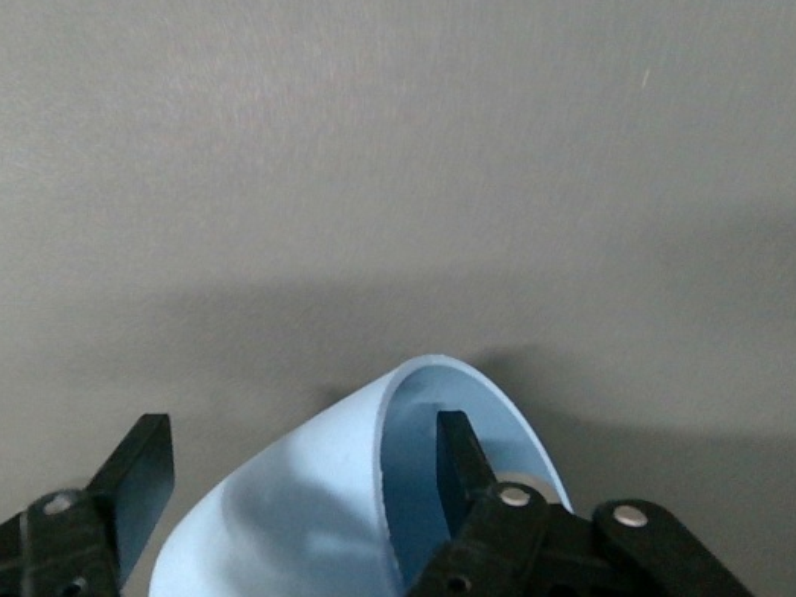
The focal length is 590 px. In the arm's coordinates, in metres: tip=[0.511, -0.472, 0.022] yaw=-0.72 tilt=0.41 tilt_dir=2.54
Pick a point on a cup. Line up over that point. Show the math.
Cup: pixel (309, 507)
Where the gripper would land: (305, 461)
Error right in the picture ≈ 0.022 m
Error up in the picture ≈ 0.015 m, after correcting for the viewing angle (in raw pixels, the point is below the landing spot)
Picture right, in the arm's axes = (cos(yaw), sin(yaw)) = (cos(-0.72), sin(-0.72)) = (0.752, -0.659)
Picture up, in the arm's axes = (-sin(yaw), cos(yaw)) = (0.659, 0.752)
Move = error right * picture right + error up * picture up = 0.022 * (0.752, -0.659) + 0.015 * (0.659, 0.752) = (0.026, -0.003) m
Target = tip + move = (0.511, -0.472) + (0.026, -0.003) = (0.537, -0.475) m
Length of the move = sqrt(0.026^2 + (-0.003)^2) = 0.026 m
Lined up already (within 0.02 m)? 0.026 >= 0.02, so no
